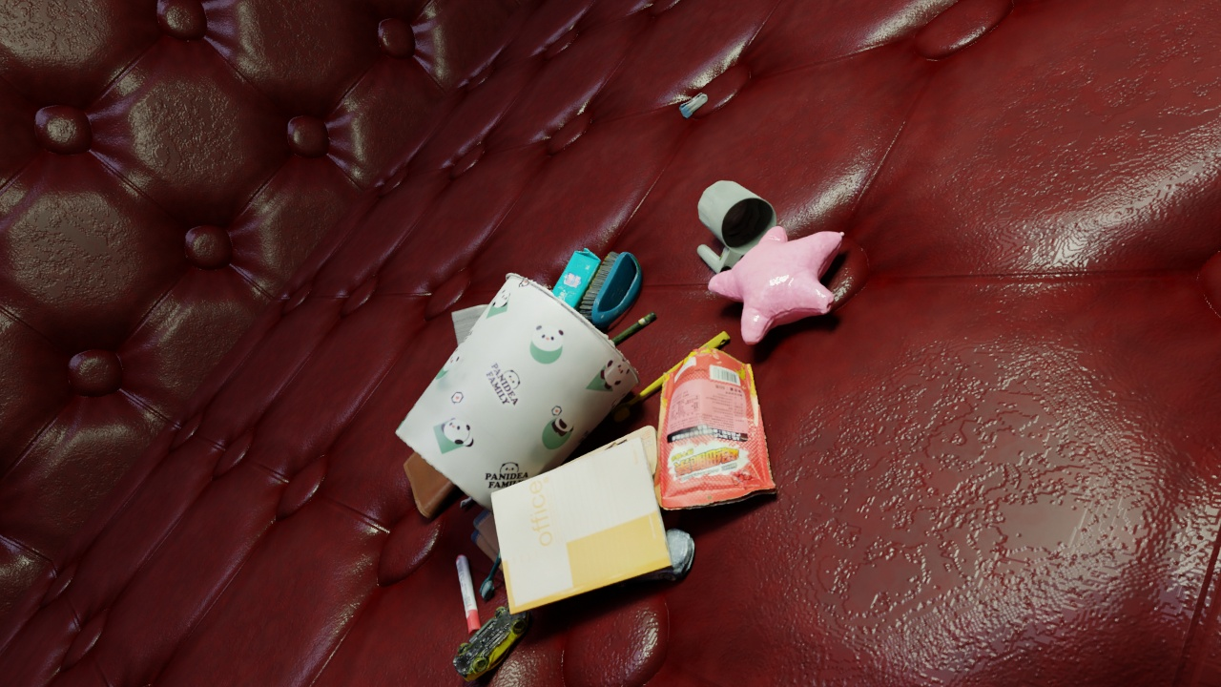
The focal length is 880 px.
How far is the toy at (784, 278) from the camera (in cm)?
108.5
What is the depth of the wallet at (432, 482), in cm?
134.6
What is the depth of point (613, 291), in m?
1.341
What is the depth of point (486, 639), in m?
1.009
